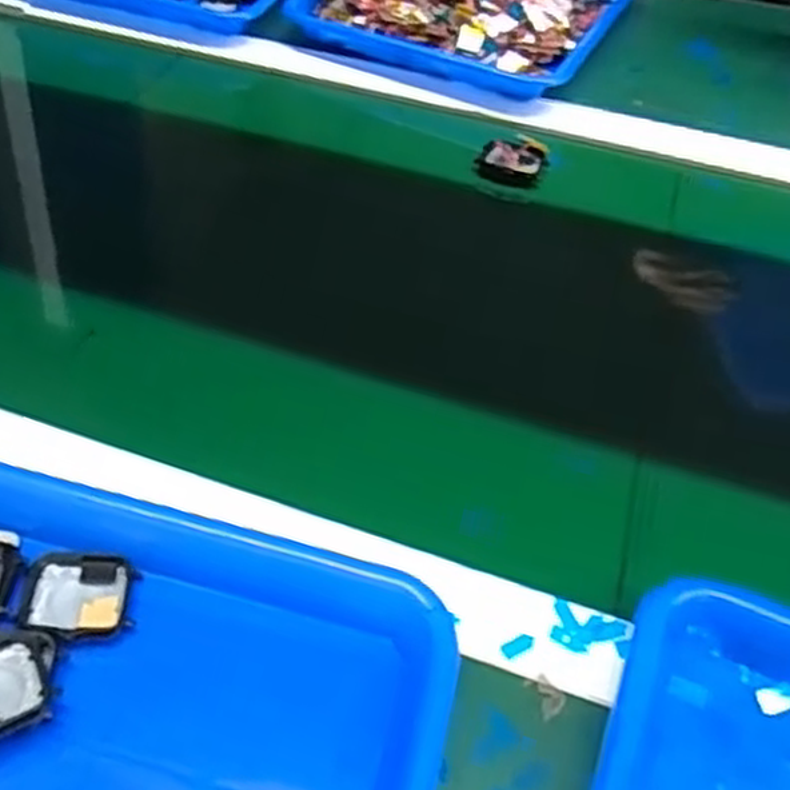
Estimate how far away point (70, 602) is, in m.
0.39
